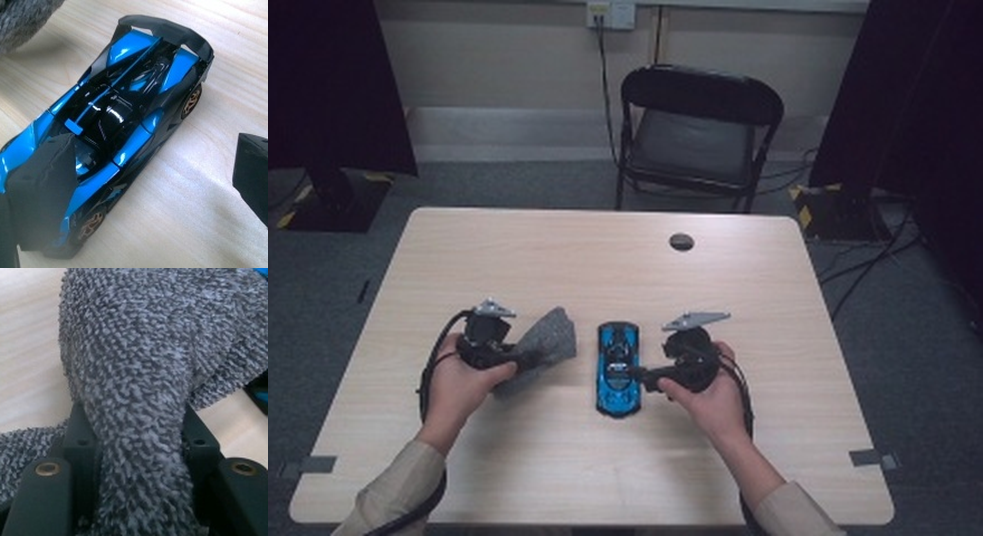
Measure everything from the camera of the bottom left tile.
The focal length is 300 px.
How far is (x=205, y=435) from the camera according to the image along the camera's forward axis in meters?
0.080

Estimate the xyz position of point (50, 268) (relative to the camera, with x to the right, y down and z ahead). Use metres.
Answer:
(-0.053, -0.084, 0.183)

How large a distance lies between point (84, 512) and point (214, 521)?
0.031 meters

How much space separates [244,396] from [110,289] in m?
0.129

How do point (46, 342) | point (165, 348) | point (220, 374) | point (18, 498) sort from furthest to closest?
point (46, 342)
point (220, 374)
point (165, 348)
point (18, 498)

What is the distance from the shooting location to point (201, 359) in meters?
0.093

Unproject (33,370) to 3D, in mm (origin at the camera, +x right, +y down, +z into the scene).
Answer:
(-53, -17, 154)

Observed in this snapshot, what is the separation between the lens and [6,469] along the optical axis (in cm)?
8.8

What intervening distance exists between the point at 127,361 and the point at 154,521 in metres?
0.039

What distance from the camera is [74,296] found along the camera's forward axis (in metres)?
0.090

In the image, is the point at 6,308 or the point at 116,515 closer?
the point at 116,515

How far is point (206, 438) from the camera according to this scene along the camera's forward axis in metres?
0.078

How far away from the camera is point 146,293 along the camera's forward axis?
89mm

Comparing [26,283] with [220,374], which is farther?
[26,283]

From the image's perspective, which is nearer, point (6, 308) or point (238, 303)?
point (238, 303)

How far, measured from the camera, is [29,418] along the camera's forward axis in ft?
0.471

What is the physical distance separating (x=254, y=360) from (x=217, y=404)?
0.074 m

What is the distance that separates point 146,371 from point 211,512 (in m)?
0.038

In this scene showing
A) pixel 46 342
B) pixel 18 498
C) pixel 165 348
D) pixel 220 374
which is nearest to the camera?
pixel 18 498

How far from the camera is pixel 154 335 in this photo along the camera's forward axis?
3.28 inches

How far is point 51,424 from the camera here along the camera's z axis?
14.6 centimetres

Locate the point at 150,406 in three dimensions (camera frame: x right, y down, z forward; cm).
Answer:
(0.4, 0.1, 7.5)

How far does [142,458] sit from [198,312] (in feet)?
0.163
